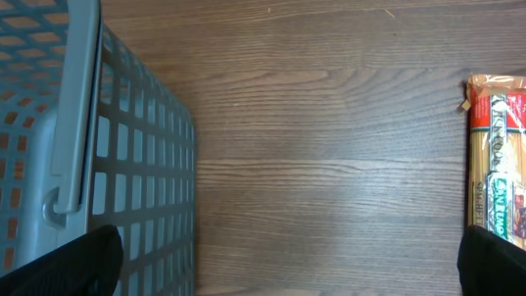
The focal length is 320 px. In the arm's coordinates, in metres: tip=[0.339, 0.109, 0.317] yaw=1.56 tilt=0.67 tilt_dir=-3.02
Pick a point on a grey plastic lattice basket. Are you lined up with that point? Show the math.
Grey plastic lattice basket: pixel (84, 155)
Spot straight below the gripper: (311, 207)
Offset right in the picture ≈ -0.109 m
Offset up in the picture ≈ 0.033 m
Picture right, in the arm's axes = (cos(yaw), sin(yaw)) = (cos(1.56), sin(1.56)) = (0.011, 1.000)
Picture up, in the arm's axes = (-sin(yaw), cos(yaw)) = (-1.000, 0.011)
Move = offset right * picture right + offset up * picture up = -0.109 * (0.011, 1.000) + 0.033 * (-1.000, 0.011) = (-0.034, -0.109) m
Target = tip + move = (0.339, 0.109) + (-0.034, -0.109) = (0.305, 0.000) m
Length of the move = sqrt((-0.034)^2 + (-0.109)^2) = 0.114 m
Lined up (within 0.02 m)? 0.114 >= 0.02, so no
